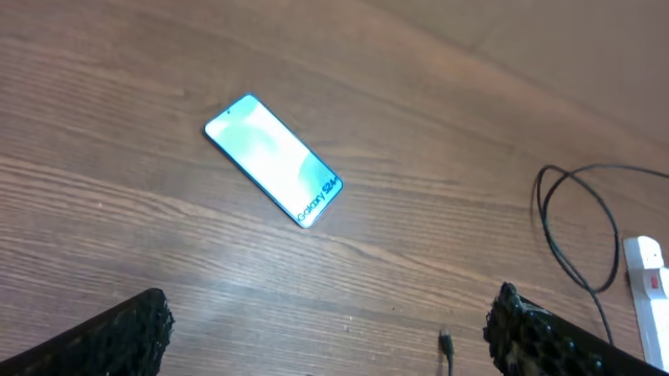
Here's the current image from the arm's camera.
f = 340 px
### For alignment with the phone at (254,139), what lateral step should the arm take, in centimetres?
Approximately 9.0 cm left.

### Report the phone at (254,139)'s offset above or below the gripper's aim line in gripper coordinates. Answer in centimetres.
It's 4.6 cm down.

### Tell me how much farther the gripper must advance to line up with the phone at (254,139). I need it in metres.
0.294 m.

